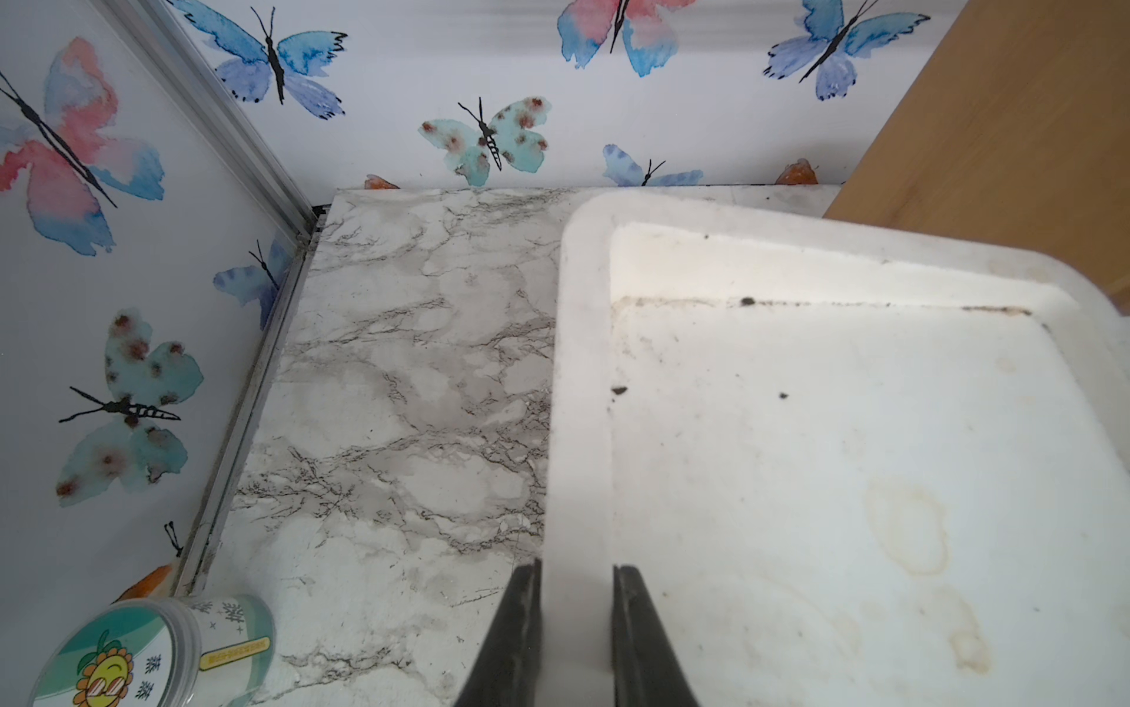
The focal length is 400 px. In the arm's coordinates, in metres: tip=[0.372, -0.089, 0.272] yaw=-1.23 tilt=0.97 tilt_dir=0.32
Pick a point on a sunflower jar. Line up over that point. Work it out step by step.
Sunflower jar: pixel (159, 651)
Going straight down, the gripper lands at: (569, 583)
Error right in the image ~ -0.242 m
Error up in the image ~ -0.031 m
Image right, in the arm's axes = (cos(yaw), sin(yaw)) = (cos(-1.23), sin(-1.23)) = (0.334, -0.942)
Image up, in the arm's axes = (-sin(yaw), cos(yaw)) = (0.942, 0.334)
Move = error right * image right + error up * image up = -0.242 * (0.334, -0.942) + (-0.031) * (0.942, 0.334) = (-0.110, 0.218) m
New position = tip + move = (0.372, -0.089) + (-0.110, 0.218) = (0.262, 0.129) m
Distance to move = sqrt((-0.110)**2 + 0.218**2) = 0.244 m
Lined up already (within 0.02 m)? 0.244 >= 0.02, so no
